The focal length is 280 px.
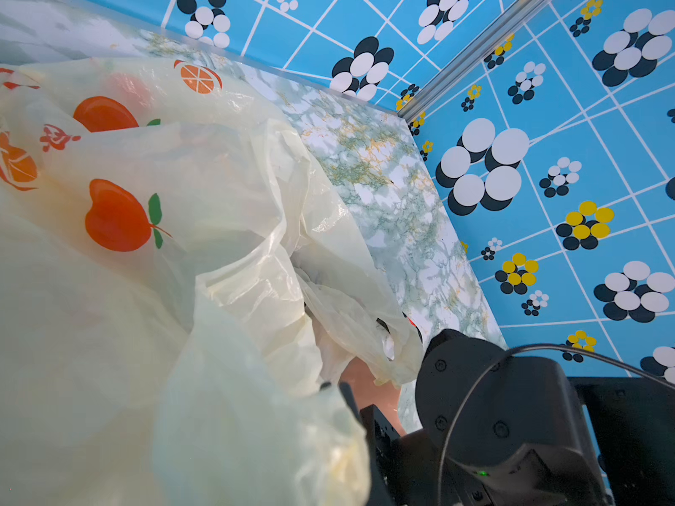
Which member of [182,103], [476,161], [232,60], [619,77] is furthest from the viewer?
[476,161]

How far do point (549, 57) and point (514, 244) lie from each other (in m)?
0.382

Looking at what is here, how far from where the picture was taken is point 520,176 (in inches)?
25.78

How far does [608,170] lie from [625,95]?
5.12 inches

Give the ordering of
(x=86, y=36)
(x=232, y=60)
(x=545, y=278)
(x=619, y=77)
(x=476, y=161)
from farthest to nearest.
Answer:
(x=476, y=161) → (x=545, y=278) → (x=619, y=77) → (x=232, y=60) → (x=86, y=36)

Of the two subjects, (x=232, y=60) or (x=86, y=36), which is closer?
(x=86, y=36)

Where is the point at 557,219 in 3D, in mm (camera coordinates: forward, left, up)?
(623, -480, 70)

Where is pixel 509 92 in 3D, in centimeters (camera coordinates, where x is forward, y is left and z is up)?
(64.0, -39.6, 34.6)

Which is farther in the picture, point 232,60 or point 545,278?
point 545,278

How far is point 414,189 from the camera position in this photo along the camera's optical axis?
0.652 m

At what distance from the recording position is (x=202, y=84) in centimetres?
25.0

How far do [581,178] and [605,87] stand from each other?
164 mm

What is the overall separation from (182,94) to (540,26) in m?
0.736

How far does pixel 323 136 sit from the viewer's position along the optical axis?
1.639 ft

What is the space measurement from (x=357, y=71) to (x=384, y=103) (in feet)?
0.523

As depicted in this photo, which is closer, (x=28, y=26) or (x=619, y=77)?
(x=28, y=26)

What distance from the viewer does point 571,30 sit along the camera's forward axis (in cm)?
55.2

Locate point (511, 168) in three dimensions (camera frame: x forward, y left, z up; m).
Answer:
(0.663, -0.410, 0.187)

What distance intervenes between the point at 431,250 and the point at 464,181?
0.250m

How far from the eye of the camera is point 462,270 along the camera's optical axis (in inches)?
26.14

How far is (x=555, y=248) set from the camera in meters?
0.633

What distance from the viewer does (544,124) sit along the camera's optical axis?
0.608 meters

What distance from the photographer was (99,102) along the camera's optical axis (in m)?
0.220
